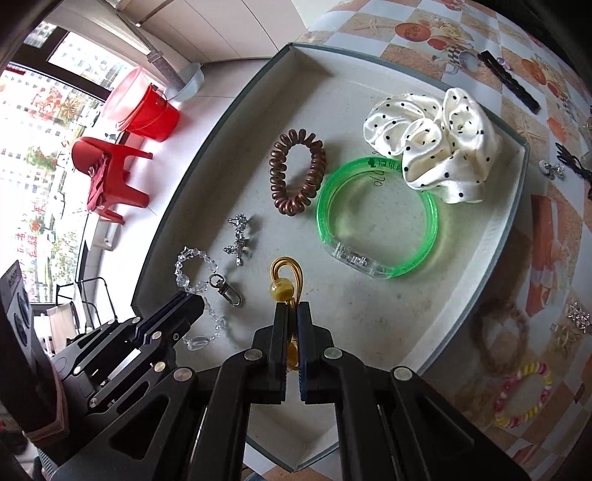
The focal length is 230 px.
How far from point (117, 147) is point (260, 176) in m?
1.34

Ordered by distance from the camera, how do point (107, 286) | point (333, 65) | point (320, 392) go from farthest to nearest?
point (107, 286), point (333, 65), point (320, 392)

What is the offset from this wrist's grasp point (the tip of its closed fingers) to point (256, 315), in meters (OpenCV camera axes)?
(-0.026, 0.010, 0.035)

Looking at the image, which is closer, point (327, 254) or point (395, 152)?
point (395, 152)

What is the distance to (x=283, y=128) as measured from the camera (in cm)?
16.8

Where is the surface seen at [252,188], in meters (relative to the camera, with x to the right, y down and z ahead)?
(-0.030, -0.050, 0.173)

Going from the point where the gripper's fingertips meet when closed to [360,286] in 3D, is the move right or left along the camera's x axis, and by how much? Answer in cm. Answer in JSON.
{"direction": "right", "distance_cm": 4.4}

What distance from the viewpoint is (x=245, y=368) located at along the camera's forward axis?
0.07 metres

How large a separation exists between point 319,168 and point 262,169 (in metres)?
0.05

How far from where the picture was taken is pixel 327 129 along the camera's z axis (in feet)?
0.51

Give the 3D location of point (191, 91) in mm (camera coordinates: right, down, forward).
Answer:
(-615, -1005, 1058)

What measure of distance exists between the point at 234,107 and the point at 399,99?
128mm

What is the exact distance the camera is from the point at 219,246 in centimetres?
18.1

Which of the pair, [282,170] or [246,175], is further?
[246,175]

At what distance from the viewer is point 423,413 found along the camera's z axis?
4.8 cm

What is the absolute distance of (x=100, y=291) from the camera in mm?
1339

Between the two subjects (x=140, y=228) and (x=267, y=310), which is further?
(x=140, y=228)

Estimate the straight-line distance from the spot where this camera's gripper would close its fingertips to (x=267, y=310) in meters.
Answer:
0.04

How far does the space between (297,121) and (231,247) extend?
11.5 centimetres

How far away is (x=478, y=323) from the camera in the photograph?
0.362ft

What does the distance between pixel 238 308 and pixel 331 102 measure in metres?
0.18

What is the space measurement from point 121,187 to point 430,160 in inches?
53.70

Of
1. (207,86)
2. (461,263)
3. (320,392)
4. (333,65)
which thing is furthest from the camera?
(207,86)

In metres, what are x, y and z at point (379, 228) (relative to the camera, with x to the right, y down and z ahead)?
(0.057, -0.016, 0.138)

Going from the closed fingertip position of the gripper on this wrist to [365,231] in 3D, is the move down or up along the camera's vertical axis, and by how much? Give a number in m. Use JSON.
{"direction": "up", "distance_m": 0.050}

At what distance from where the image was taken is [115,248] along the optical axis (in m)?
1.25

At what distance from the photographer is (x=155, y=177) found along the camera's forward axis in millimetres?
1131
